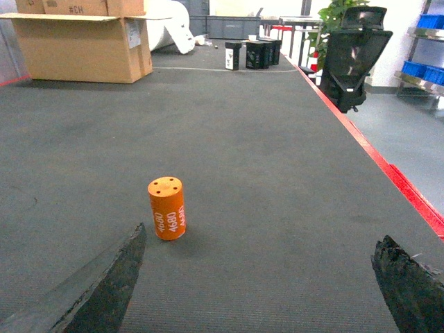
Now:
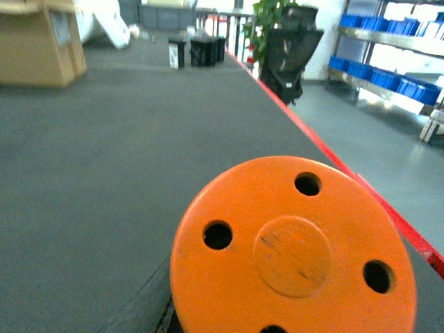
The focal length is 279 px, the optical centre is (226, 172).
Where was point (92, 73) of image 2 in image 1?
[157, 73]
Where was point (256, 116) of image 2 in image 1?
[298, 110]
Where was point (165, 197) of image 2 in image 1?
[194, 168]
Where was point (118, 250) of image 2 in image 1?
[146, 202]
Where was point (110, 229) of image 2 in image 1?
[144, 187]
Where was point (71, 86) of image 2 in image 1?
[137, 82]
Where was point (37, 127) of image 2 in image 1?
[104, 112]
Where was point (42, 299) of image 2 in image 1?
[84, 226]
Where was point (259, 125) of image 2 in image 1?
[298, 118]
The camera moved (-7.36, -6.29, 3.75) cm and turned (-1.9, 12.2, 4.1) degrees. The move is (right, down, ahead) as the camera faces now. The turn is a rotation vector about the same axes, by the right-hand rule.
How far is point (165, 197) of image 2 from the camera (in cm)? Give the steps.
In image 1: (194, 168)
Lens distortion: small
With the camera's turn undone = (194, 168) rotated by (1.9, -12.2, -4.1) degrees = (131, 163)
Disparity in x = 131 − 165 = -34 px
Pixels from centre = 131 − 226 = -95 px
Depth = (focal length × move right − pixels from centre × move ahead) / disparity = (279 × (-7.36) − (-95) × 3.75) / (-34) = (-2053.44 − (-356.25)) / (-34) = -1697.19 / (-34) = 49.9 cm
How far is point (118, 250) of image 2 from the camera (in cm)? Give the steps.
In image 1: (146, 202)
Lens distortion: small
With the camera's turn undone = (146, 202) rotated by (1.9, -12.2, -4.1) degrees = (79, 203)
Disparity in y = 203 − 250 = -47 px
Pixels from centre = 203 − 172 = 31 px
Depth = (focal length × move down − pixels from centre × move ahead) / disparity = (279 × (-6.29) − 31 × 3.75) / (-47) = (-1754.91 − 116.25) / (-47) = -1871.16 / (-47) = 39.8 cm
